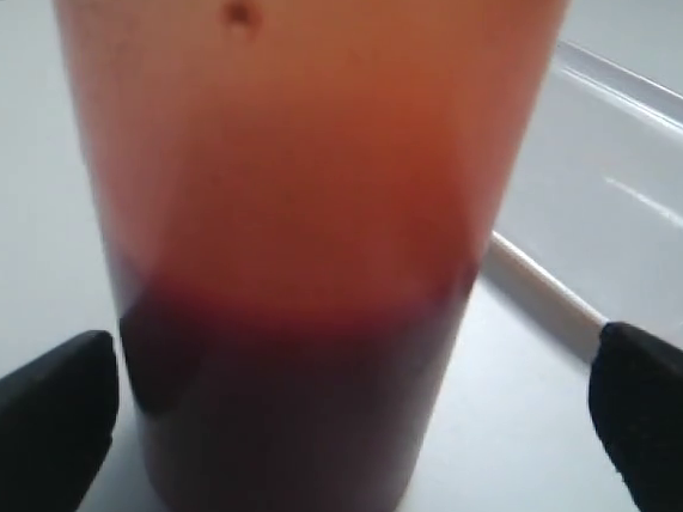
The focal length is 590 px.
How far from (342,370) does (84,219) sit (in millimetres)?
159

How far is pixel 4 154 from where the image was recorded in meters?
0.24

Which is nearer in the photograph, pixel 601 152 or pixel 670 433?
pixel 670 433

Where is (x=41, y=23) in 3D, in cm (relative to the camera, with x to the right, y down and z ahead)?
(-17.5, -13.6, 34.4)

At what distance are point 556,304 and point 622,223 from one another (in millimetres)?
70

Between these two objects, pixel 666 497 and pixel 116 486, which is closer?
pixel 666 497

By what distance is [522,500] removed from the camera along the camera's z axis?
0.16 meters

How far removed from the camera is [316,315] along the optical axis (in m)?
0.09

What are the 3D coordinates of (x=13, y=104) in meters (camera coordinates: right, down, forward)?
(-0.151, -0.070, 0.275)

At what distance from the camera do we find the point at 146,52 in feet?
0.22

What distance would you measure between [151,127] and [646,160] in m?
0.29

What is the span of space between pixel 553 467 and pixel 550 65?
11.54 inches

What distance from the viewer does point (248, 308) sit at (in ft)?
0.28

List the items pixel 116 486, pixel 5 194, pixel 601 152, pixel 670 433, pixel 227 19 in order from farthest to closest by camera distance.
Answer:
pixel 601 152, pixel 5 194, pixel 116 486, pixel 670 433, pixel 227 19

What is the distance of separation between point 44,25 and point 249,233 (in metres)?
0.34

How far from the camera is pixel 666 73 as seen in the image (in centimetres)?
39.3

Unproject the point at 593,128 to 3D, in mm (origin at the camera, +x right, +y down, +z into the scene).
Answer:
(138, -70, 319)

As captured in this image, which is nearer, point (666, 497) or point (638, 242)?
point (666, 497)

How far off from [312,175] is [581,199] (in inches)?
8.76

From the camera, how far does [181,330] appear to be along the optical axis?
0.09 meters

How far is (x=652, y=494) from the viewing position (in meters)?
0.09

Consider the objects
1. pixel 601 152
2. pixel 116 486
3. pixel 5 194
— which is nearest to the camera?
pixel 116 486

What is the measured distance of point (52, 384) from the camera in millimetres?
88
